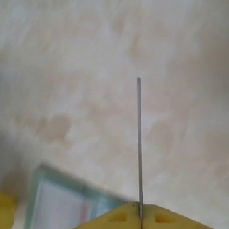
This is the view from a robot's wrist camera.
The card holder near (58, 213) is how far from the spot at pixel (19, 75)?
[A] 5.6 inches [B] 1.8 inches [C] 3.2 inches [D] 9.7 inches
[A] 5.6 inches
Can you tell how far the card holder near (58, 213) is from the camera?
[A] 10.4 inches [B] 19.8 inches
[A] 10.4 inches
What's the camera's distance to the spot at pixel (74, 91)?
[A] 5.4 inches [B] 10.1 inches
[B] 10.1 inches
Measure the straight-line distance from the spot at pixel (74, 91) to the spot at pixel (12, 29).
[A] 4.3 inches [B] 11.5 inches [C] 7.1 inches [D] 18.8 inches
[A] 4.3 inches
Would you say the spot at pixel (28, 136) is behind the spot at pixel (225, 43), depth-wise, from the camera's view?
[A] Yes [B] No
[A] Yes
